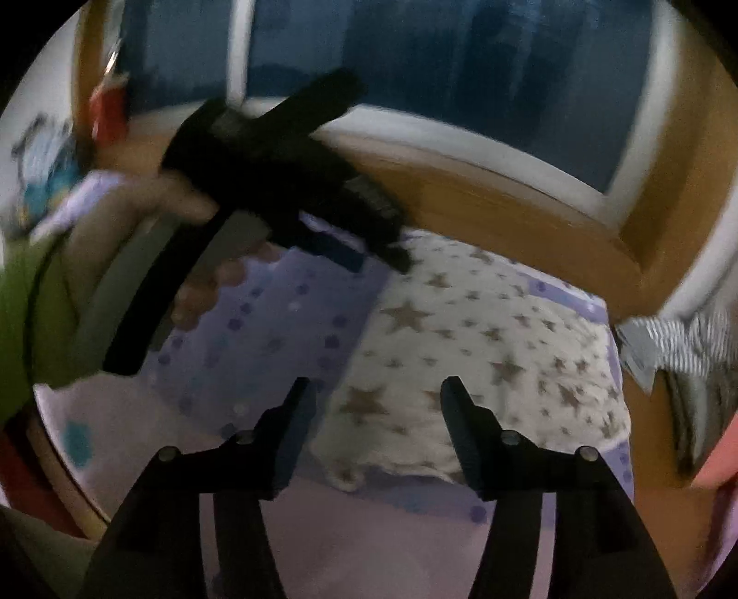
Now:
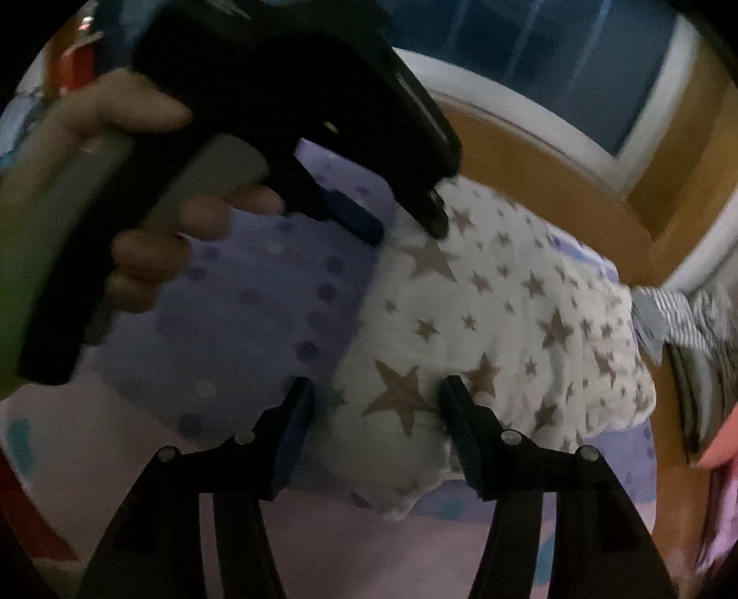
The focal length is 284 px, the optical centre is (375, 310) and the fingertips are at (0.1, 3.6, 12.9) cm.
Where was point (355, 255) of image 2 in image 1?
[356, 316]
